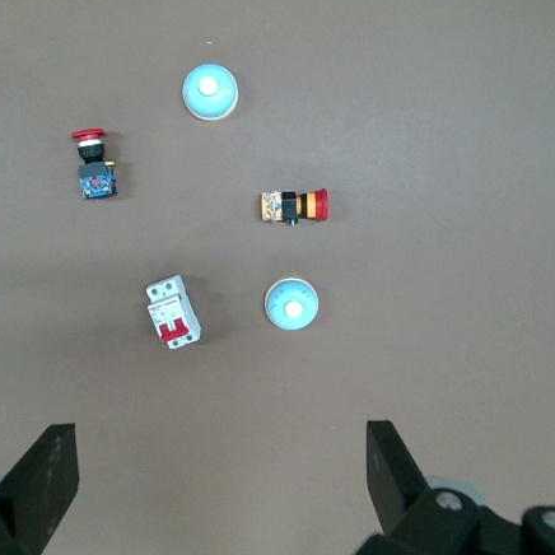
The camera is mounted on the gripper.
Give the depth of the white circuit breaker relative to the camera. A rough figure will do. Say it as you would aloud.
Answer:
Twenty-one inches.
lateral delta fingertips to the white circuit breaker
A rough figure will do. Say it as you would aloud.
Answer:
Three inches to the left.
